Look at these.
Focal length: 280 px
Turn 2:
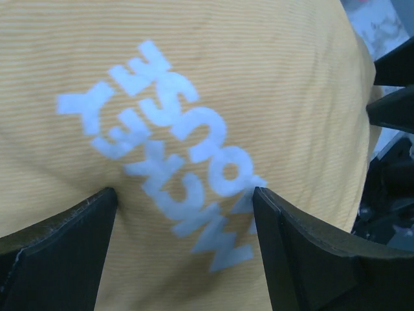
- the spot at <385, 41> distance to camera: 21 in.
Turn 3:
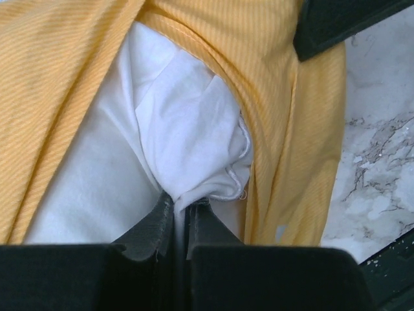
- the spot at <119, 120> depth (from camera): 5 in.
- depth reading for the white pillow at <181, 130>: 5 in.
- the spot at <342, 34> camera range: 5 in.
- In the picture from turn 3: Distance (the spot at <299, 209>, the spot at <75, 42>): 6 in.
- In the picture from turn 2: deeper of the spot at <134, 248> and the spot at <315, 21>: The spot at <315, 21>.
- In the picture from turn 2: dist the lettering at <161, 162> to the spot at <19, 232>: 3 in.
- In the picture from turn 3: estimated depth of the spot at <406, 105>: 11 in.
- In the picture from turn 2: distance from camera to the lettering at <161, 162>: 6 in.
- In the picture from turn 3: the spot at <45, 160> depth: 5 in.
